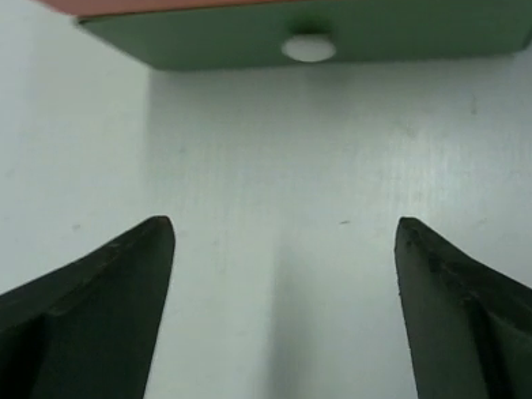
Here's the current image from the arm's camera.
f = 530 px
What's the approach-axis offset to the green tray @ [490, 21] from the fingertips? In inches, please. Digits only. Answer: 3.7
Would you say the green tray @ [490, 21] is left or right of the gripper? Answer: right
